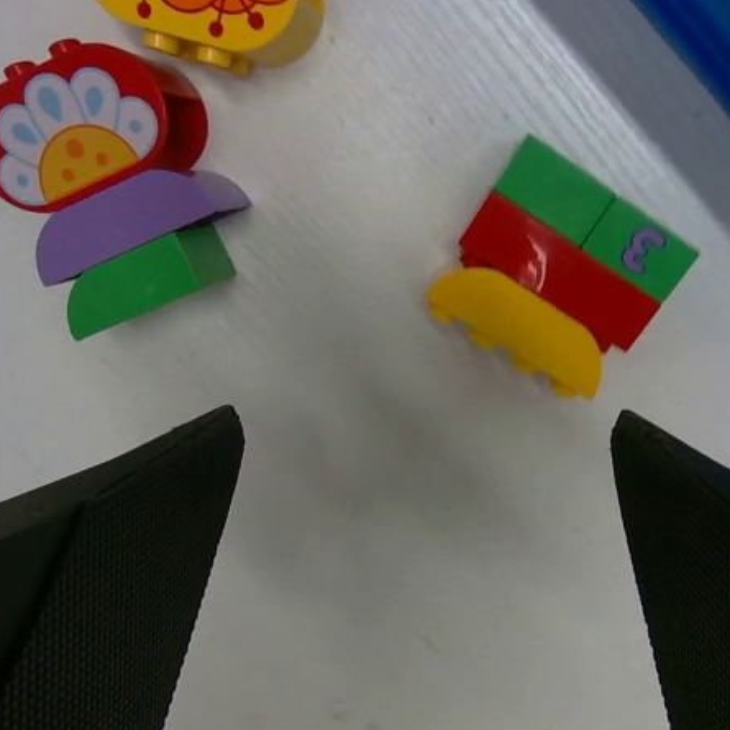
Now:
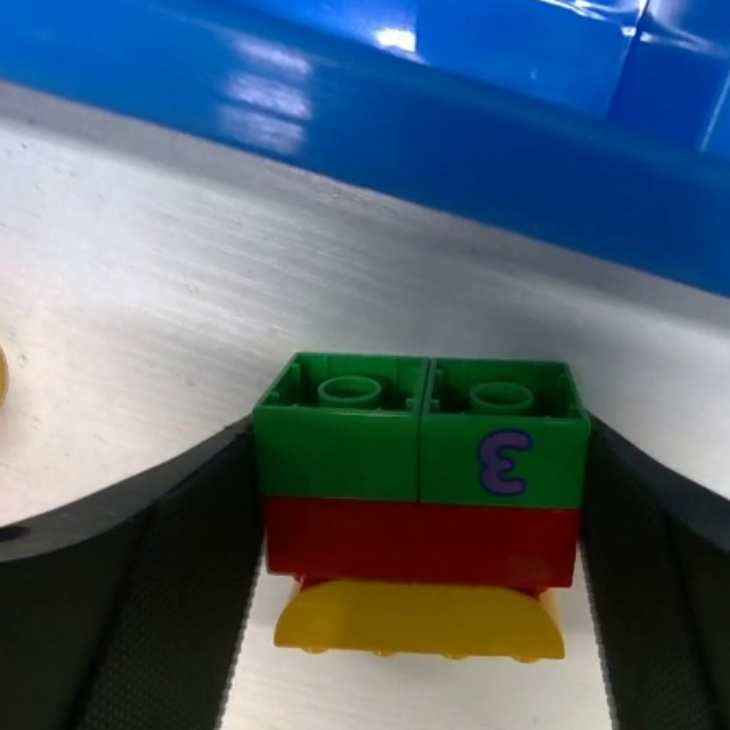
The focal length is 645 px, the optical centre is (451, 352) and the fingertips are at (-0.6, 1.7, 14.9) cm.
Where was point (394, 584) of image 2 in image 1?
[525, 288]
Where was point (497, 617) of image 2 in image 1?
[572, 349]
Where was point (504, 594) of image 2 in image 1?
[586, 335]
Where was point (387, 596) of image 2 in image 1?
[516, 294]
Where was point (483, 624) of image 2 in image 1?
[560, 344]
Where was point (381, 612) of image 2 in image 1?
[506, 303]
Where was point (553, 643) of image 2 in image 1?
[592, 385]
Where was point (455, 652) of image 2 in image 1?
[530, 358]
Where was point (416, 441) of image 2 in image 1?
[604, 208]
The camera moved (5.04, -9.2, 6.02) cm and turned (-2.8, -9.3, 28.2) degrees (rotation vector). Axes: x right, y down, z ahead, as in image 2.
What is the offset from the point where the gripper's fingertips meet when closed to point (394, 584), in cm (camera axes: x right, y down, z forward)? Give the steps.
Match in image 1: (525, 288)
Lens distortion: small
With the camera's turn undone = (525, 288) rotated by (2.8, 9.3, -28.2) degrees = (582, 201)
Disparity in y = 201 - 584 = -383 px
Pixels from centre = 201 - 352 = -151 px
Depth = (focal length · move down - pixels from centre · move ahead) / disparity = (645 · (-9.2) - (-151) · 6.02) / (-383) = (-5934 - (-909.02)) / (-383) = -5024.98 / (-383) = 13.1 cm
Right of the camera = (x - centre x) · depth / focal length = (394 - 451) · 13.1 / 645 = -1.2 cm
Down from the camera = (y - centre y) · depth / focal length = (584 - 352) · 13.1 / 645 = 4.7 cm
From the fingertips = (right, down, depth) - fingertips = (-1.2, 4.7, 13.1) - (-0.6, 1.7, 14.9) = (-0.6, 3.0, -1.8) cm
Between the fingers? maybe
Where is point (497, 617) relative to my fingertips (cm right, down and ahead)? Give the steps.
Match in image 1: (572, 349)
Lens distortion: small
With the camera's turn undone = (572, 349) rotated by (2.8, 9.3, -28.2) degrees = (656, 232)
Disparity in y = 232 - 617 = -385 px
Pixels from centre = 232 - 352 = -120 px
Depth = (focal length · move down - pixels from centre · move ahead) / disparity = (645 · (-9.2) - (-120) · 6.02) / (-385) = (-5934 - (-722.4)) / (-385) = -5211.6 / (-385) = 13.5 cm
Right of the camera = (x - centre x) · depth / focal length = (497 - 451) · 13.5 / 645 = 1.0 cm
Down from the camera = (y - centre y) · depth / focal length = (617 - 352) · 13.5 / 645 = 5.5 cm
From the fingertips = (right, down, depth) - fingertips = (1.0, 5.5, 13.5) - (-0.6, 1.7, 14.9) = (1.6, 3.8, -1.4) cm
Between the fingers? maybe
